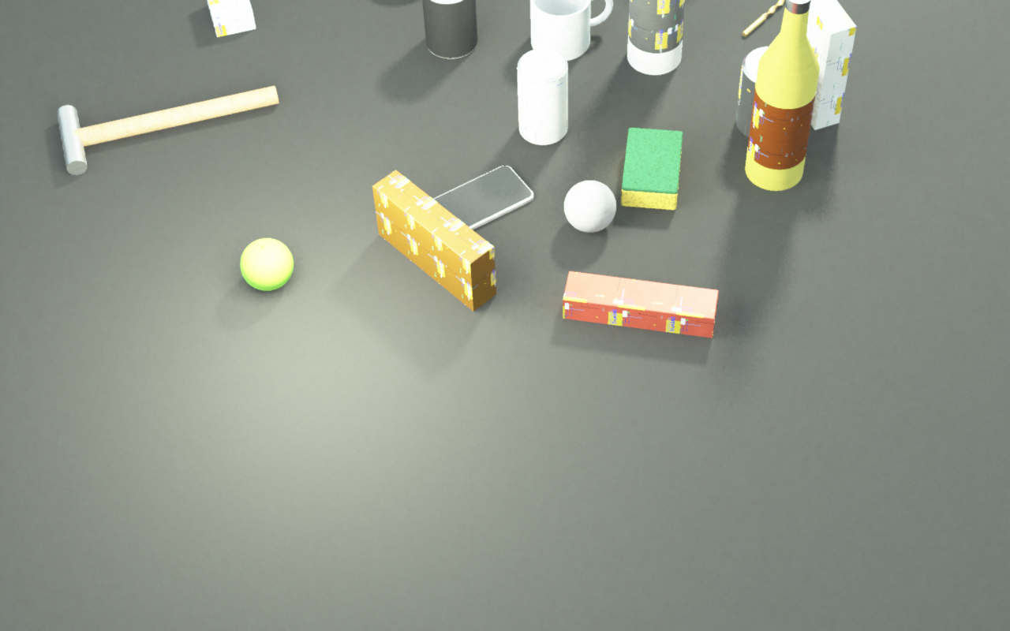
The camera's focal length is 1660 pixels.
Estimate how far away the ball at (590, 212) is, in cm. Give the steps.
Real size ≈ 6.5 cm
Edges: (590, 181), (590, 232)
Size in the image = 232 - 181 = 51 px
Depth = focal length * real size / size in the image = 1660 * 6.5 / 51 = 211.6 cm
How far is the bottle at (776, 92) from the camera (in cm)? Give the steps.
Real size ≈ 7.5 cm
Edges: (754, 90), (815, 98)
Size in the image = sqrt((815 - 754)^2 + (98 - 90)^2) = 62 px
Depth = focal length * real size / size in the image = 1660 * 7.5 / 62 = 200.8 cm
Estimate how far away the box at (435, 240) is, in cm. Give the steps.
Real size ≈ 20.1 cm
Edges: (372, 188), (495, 289)
Size in the image = sqrt((495 - 372)^2 + (289 - 188)^2) = 159 px
Depth = focal length * real size / size in the image = 1660 * 20.1 / 159 = 209.8 cm
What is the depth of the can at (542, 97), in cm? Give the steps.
Real size ≈ 13.1 cm
Edges: (542, 49), (542, 144)
Size in the image = 144 - 49 = 95 px
Depth = focal length * real size / size in the image = 1660 * 13.1 / 95 = 228.9 cm
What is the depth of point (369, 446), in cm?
195.4
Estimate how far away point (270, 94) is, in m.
2.293
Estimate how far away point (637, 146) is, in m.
2.194
